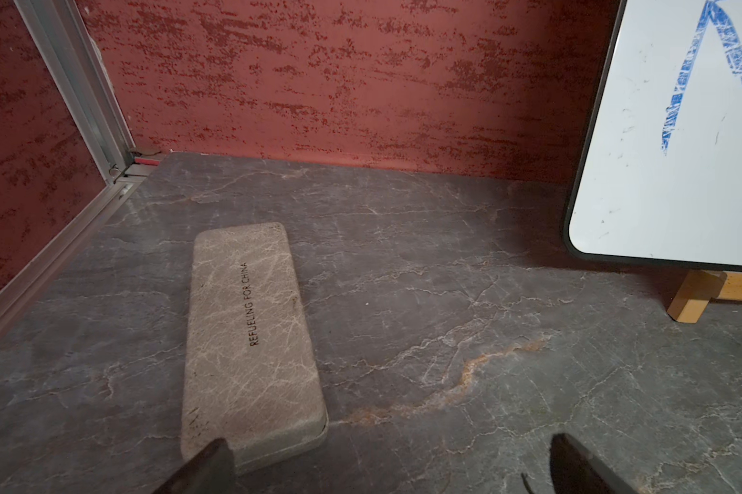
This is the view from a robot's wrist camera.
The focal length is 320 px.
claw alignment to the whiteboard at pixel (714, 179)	238 millimetres to the right, 37 millimetres up.
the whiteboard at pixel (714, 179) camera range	236 millimetres.
